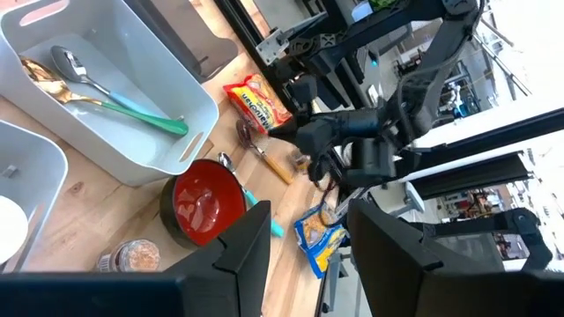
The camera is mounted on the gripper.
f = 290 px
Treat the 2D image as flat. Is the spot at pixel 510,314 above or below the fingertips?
The spot at pixel 510,314 appears below the fingertips in the 2D image.
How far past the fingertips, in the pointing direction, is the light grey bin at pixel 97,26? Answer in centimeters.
It's 27.3 cm.
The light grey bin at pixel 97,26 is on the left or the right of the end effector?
I'm going with left.
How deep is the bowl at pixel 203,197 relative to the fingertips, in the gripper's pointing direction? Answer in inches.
Approx. 9.6 in.
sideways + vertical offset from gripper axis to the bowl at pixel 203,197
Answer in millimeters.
To line the gripper up with the bowl at pixel 203,197 in its own frame, it should move 119 mm to the left and 120 mm down.
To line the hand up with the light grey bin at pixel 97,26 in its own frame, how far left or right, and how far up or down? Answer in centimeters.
The gripper should go 23.4 cm to the left and 9.1 cm up.
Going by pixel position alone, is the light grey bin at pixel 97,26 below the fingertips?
No.
